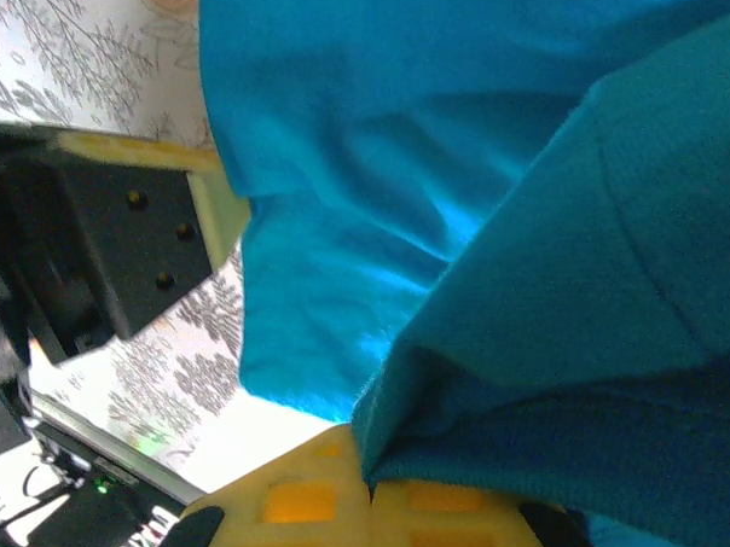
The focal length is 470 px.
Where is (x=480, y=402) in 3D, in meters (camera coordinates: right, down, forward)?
(0.021, 0.023, 0.086)

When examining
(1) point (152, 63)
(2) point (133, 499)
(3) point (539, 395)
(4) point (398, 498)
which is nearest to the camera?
(4) point (398, 498)

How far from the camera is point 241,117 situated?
146 millimetres

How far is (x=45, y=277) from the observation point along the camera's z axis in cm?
13.3

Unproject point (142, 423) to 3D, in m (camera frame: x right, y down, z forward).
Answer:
(-0.155, 0.104, 0.326)

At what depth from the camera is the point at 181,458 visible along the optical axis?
32.3 centimetres

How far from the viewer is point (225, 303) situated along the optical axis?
0.222 metres

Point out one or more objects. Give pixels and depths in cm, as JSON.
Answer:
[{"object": "cloth", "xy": [482, 393], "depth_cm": 8.6}]

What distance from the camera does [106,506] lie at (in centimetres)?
37.0

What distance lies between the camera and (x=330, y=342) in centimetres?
19.1

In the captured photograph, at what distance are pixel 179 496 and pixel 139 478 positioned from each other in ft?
0.142

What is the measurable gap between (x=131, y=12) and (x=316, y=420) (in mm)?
189

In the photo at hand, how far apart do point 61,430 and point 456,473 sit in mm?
450

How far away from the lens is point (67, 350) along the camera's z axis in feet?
0.473

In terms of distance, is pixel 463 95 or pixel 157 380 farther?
pixel 157 380

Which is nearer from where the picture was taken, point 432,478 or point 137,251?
point 432,478

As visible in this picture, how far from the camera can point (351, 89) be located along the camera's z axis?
137 millimetres

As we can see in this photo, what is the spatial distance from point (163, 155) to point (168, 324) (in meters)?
0.126
